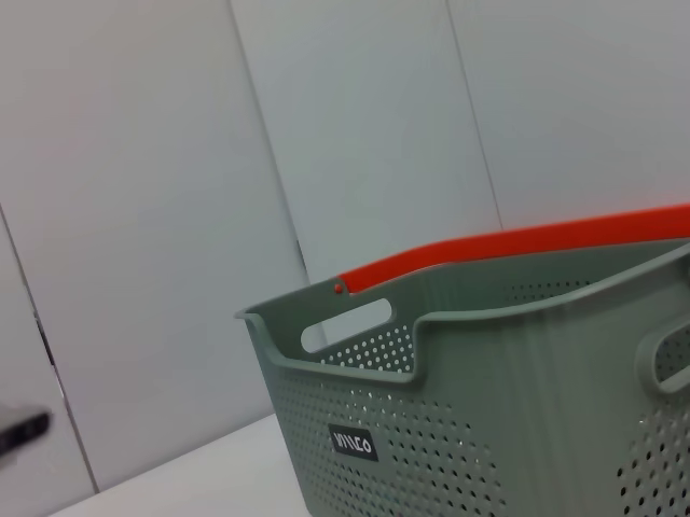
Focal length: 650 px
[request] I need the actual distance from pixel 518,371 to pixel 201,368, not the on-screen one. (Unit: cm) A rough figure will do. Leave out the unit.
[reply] 68
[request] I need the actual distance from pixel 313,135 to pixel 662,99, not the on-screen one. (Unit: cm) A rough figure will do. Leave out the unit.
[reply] 48
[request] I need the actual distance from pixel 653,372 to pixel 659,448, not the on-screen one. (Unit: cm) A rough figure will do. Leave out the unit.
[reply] 4
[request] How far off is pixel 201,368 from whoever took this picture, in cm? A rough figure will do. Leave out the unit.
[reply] 92
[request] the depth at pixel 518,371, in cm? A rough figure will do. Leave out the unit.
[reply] 31
